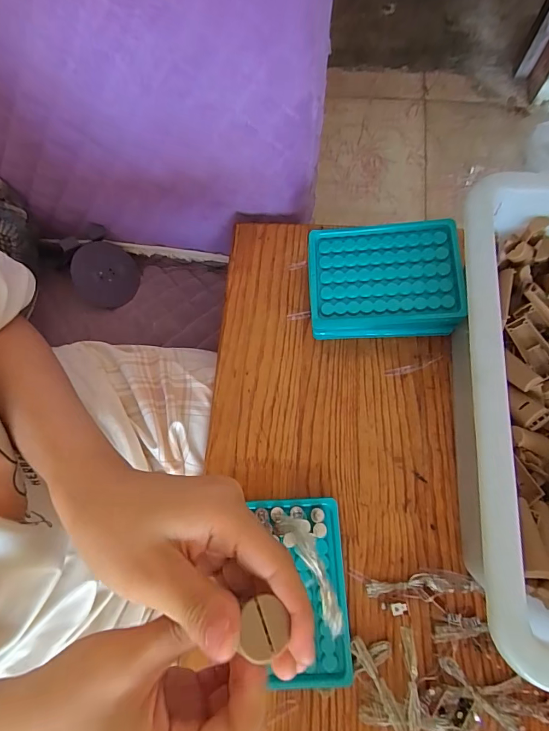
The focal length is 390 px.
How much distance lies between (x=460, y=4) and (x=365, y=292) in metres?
1.340

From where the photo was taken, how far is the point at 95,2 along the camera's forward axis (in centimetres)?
28.7

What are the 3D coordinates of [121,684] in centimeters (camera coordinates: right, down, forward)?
(-6.2, 13.0, 16.1)

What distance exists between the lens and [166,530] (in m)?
0.167

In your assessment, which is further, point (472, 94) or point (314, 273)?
point (472, 94)

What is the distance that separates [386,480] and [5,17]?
0.481m

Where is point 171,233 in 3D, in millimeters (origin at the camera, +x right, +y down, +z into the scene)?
(-128, -166, 493)

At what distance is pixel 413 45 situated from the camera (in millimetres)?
1130

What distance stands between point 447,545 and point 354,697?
13.5 cm

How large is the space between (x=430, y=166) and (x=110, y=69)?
40.90 inches

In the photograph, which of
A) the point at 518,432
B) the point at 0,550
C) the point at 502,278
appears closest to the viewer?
the point at 0,550

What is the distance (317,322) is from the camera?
0.353m

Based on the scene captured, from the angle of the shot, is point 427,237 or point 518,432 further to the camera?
point 427,237

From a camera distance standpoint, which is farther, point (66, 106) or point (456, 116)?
point (456, 116)

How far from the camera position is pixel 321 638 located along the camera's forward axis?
0.305 meters

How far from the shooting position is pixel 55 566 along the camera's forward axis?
0.262m

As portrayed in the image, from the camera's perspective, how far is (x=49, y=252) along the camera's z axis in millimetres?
544

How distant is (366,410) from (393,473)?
2.36 inches

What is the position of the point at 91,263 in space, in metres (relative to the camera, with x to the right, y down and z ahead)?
(-0.227, -0.126, 0.488)

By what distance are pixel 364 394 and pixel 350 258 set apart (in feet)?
0.417

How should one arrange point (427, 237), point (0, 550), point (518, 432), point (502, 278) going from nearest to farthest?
point (0, 550) → point (518, 432) → point (502, 278) → point (427, 237)

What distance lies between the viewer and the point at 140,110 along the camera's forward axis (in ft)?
1.168

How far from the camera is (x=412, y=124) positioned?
110.7 centimetres
